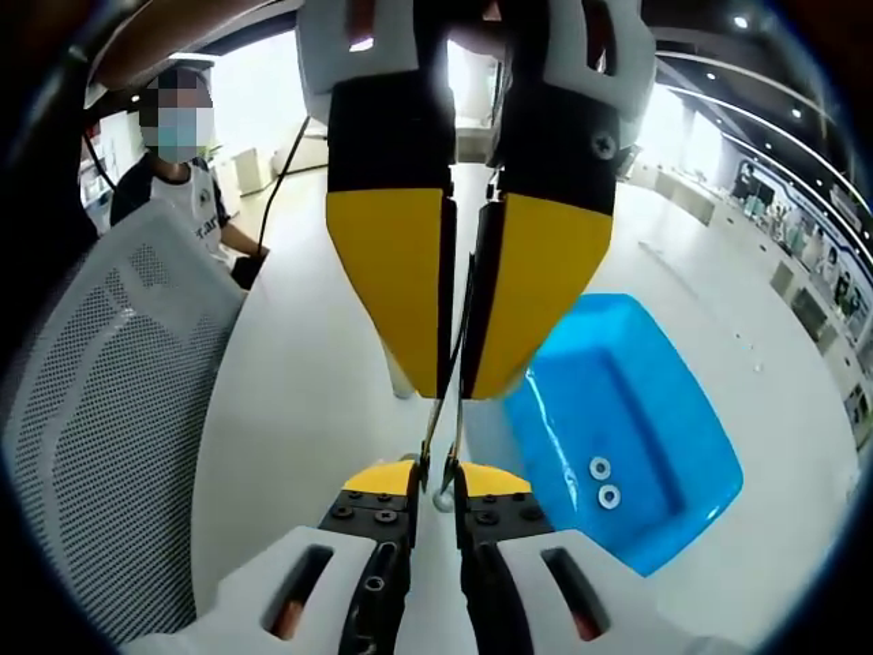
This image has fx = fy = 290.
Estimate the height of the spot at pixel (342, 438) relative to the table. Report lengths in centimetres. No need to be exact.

0

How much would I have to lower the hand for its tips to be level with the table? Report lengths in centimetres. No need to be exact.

3

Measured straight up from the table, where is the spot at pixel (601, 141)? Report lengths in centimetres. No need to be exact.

16

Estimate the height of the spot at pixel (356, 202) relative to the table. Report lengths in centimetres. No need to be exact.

14

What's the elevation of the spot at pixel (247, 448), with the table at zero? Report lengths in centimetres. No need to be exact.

0

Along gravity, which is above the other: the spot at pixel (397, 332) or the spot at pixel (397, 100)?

spot at pixel (397, 100)

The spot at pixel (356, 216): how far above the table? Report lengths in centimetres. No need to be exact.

14

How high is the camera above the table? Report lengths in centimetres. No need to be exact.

16

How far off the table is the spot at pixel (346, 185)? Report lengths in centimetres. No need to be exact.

15

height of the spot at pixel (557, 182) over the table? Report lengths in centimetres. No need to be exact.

15

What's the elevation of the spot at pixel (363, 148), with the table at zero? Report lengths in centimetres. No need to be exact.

15

